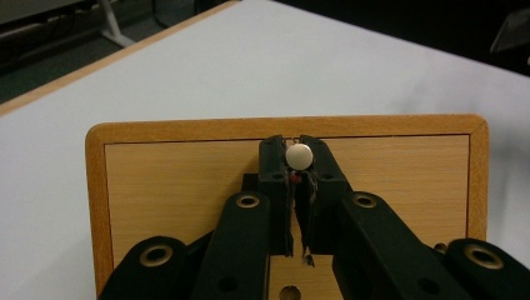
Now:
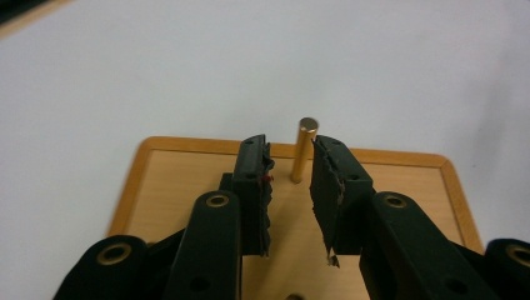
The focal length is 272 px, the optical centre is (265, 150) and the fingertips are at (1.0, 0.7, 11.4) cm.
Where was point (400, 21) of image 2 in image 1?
[360, 60]
